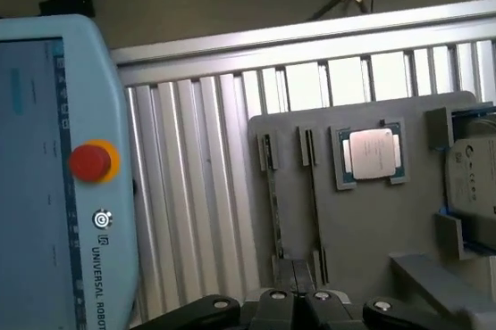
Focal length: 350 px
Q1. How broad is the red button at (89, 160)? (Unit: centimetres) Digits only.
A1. 3.1

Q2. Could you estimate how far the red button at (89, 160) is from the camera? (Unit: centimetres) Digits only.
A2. 27.8

